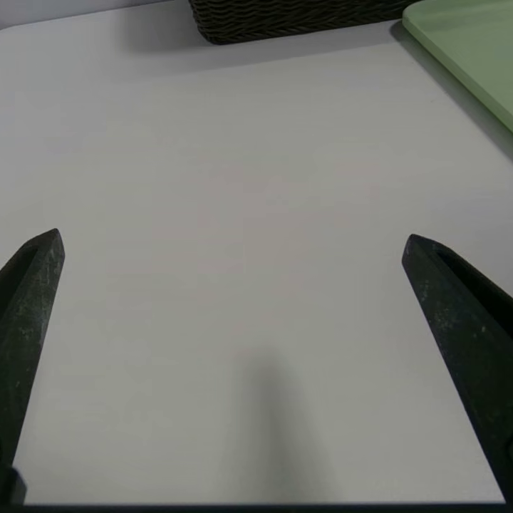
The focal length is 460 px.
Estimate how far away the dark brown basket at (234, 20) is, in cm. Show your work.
Real size ≈ 17.0 cm
Edges: (196, 22), (379, 22)
Size in pixels = 379 − 196 = 183 px
Distance = focal length × real size / size in pixels = 460 × 17.0 / 183 = 42.7 cm
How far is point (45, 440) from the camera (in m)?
0.18
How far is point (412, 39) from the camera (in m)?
0.39
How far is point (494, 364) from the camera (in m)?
0.08
